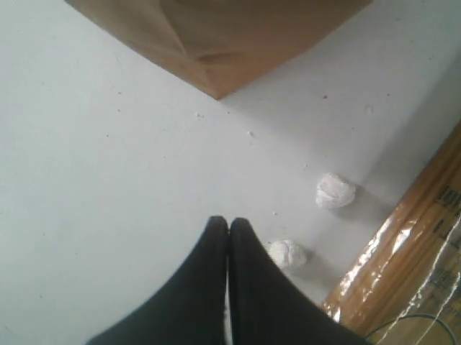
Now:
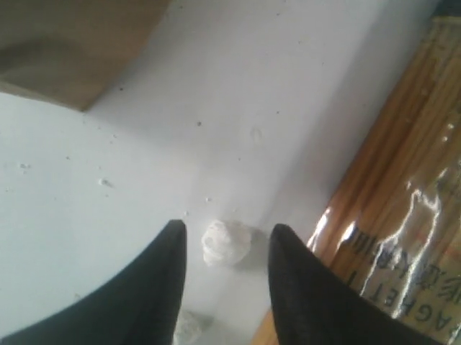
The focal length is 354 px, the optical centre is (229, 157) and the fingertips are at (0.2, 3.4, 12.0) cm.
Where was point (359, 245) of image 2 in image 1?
[448, 199]
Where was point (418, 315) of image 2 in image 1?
out of view
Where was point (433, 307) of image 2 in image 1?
out of view
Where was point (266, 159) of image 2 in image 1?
[374, 130]
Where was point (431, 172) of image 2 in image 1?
out of view
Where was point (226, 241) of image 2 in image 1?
[339, 185]
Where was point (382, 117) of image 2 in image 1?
out of view
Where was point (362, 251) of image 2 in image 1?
[450, 204]
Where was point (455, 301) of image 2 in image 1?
out of view
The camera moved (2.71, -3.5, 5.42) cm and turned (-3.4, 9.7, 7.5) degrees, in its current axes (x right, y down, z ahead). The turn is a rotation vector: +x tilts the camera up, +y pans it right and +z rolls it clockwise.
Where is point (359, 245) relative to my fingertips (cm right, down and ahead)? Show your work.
In image 1: (448, 199)
Lens distortion: small
With the camera's turn undone = (448, 199) rotated by (3.4, -9.7, -7.5) degrees = (374, 153)
Disparity in y = 153 - 245 = -92 px
Pixels from centre = 153 - 157 = -4 px
Depth = (focal length * move down - pixels from centre * move ahead) / disparity = (354 * (-3.5) - (-4) * 5.42) / (-92) = (-1239 - (-21.68)) / (-92) = -1217.32 / (-92) = 13.2 cm
Right of the camera = (x - centre x) * depth / focal length = (359 - 229) * 13.2 / 354 = 4.8 cm
Down from the camera = (y - centre y) * depth / focal length = (245 - 157) * 13.2 / 354 = 3.3 cm
From the fingertips = (right, down, depth) - fingertips = (4.8, 3.3, 13.2) - (0.2, 3.4, 12.0) = (4.6, -0.1, 1.2) cm
Between the fingers? maybe
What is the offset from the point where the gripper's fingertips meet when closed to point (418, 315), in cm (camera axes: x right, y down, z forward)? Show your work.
In image 1: out of view, so can't triangulate
Depth ~ 13.8 cm
Right of the camera = (x - centre x) * depth / focal length = (418 - 229) * 13.8 / 354 = 7.4 cm
Down from the camera = (y - centre y) * depth / focal length = (315 - 157) * 13.8 / 354 = 6.2 cm
From the fingertips = (right, down, depth) - fingertips = (7.4, 6.2, 13.8) - (0.2, 3.4, 12.0) = (7.2, 2.8, 1.8) cm
Between the fingers? no
